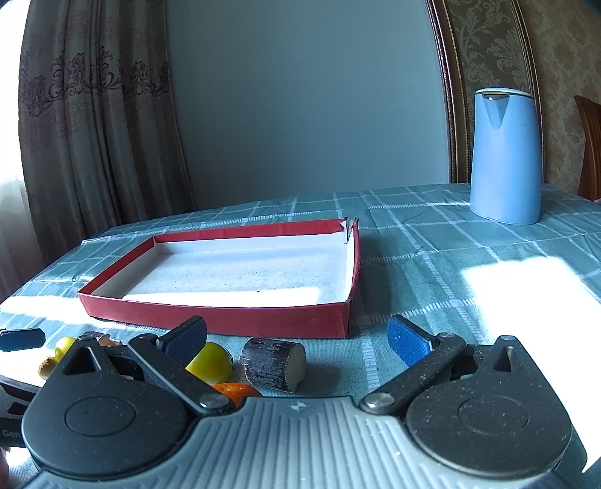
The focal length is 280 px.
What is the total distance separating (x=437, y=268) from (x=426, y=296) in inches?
2.32

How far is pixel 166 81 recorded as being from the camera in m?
1.138

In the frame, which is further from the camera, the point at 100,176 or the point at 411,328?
the point at 100,176

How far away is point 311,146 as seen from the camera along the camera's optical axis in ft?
3.667

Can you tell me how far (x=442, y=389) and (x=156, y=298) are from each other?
32.5 cm

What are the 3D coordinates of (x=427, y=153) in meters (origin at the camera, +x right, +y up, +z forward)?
(0.508, 0.380, 0.970)

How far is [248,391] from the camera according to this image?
144 mm

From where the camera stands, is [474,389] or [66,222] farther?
[66,222]

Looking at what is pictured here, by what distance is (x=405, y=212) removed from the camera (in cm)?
47.7

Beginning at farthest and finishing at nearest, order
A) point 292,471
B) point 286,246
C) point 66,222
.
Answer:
1. point 66,222
2. point 286,246
3. point 292,471

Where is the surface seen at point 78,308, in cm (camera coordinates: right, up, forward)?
(-31.0, -8.1, 30.2)

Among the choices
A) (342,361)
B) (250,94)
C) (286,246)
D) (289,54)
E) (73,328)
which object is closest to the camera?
(342,361)

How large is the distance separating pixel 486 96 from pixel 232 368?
0.515 metres

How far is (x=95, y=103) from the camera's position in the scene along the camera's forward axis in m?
0.784

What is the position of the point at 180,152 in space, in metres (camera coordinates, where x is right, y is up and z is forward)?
(-0.600, 0.505, 1.289)

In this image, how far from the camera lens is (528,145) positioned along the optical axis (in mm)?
321

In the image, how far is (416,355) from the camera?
0.098m

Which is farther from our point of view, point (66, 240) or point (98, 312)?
point (66, 240)

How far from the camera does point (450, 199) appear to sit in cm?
52.4

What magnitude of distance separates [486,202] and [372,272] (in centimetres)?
29.2

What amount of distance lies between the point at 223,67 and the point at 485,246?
1.281 metres

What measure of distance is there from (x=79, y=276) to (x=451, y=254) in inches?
23.40

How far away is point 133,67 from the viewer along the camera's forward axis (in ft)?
3.085
